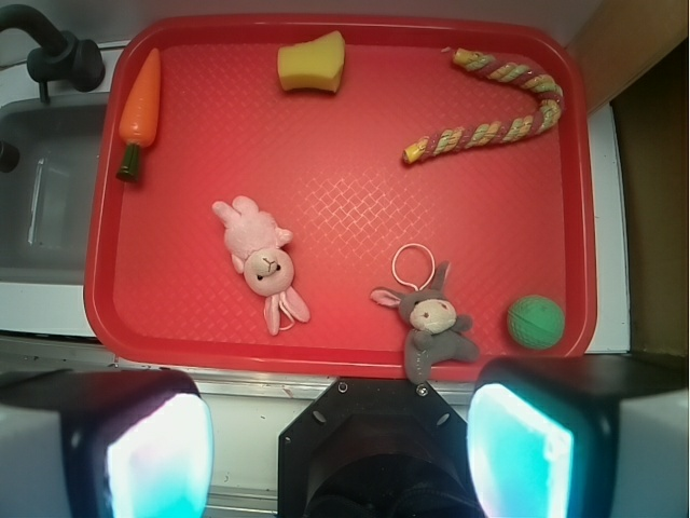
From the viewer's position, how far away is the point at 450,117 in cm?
30.1

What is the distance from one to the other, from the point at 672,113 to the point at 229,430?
1.404ft

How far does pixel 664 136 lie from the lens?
0.819ft

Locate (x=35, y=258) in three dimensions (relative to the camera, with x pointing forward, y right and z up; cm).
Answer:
(30.1, -26.3, 0.5)

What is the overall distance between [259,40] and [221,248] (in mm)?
192

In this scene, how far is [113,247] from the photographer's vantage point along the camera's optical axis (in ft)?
0.967

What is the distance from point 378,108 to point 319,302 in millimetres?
173

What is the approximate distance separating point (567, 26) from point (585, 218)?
0.169 m

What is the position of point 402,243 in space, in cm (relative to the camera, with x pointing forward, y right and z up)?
(29.0, 6.1, 1.7)

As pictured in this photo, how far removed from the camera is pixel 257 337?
0.939ft

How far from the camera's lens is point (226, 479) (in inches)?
10.98

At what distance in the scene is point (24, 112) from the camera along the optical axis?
0.314 metres

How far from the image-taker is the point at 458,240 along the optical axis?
0.289 metres

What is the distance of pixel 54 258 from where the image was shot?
301 mm

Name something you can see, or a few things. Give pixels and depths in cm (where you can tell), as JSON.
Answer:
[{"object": "multicolored rope", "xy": [485, 135]}, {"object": "tray", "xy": [356, 183], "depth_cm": 29.7}]
